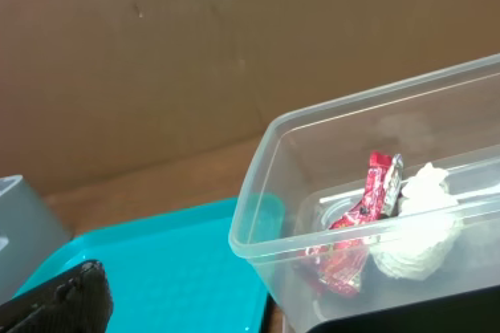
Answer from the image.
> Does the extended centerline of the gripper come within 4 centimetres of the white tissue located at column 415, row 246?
nope
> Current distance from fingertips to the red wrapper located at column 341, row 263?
16.0 centimetres
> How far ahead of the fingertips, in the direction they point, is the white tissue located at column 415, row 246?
12.0 centimetres
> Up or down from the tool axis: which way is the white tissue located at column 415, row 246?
down
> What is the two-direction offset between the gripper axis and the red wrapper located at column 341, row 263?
right by 1.6 centimetres and down by 10.3 centimetres
